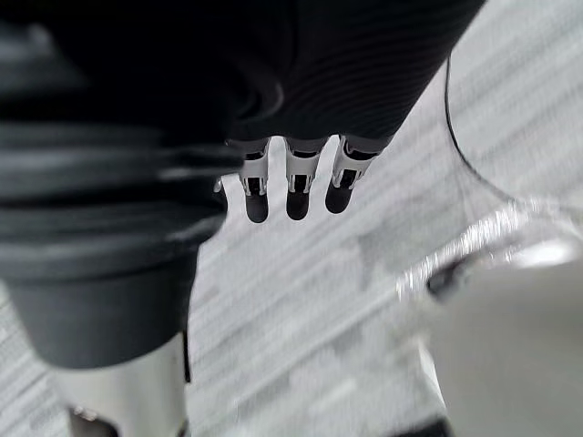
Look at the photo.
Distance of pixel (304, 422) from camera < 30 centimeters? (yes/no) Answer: No.
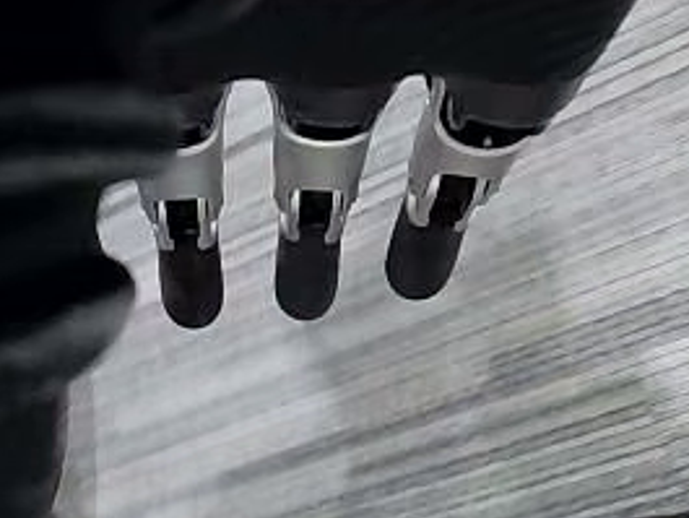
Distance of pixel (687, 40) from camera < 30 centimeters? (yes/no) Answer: No.
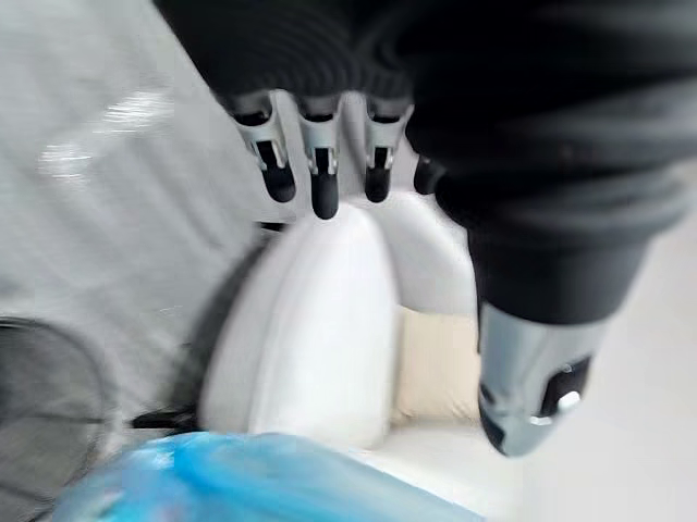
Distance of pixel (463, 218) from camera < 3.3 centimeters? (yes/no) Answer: No.
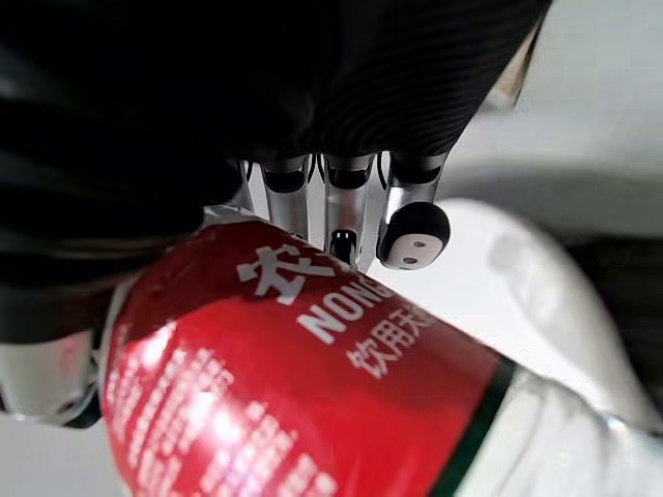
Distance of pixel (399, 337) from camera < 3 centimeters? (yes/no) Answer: No.
